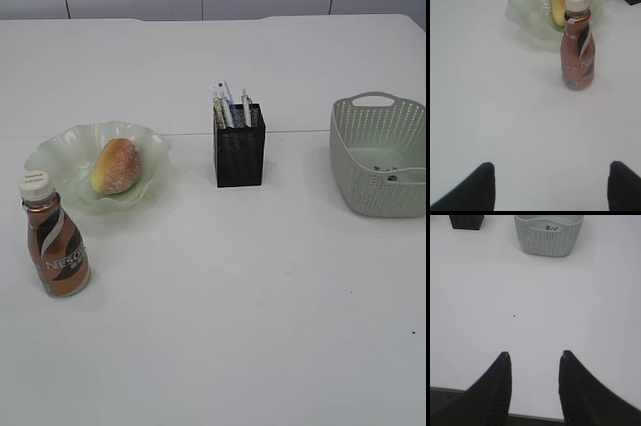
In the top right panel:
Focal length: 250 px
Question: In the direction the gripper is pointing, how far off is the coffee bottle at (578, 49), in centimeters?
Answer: 30.0 centimeters.

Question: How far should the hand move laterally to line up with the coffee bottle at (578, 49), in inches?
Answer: Right: 1.8 inches.

